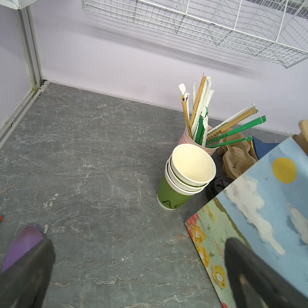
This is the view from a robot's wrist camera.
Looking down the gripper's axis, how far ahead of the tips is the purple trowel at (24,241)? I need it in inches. 5.9 inches.
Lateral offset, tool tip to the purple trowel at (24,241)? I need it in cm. 19.6 centimetres to the left.
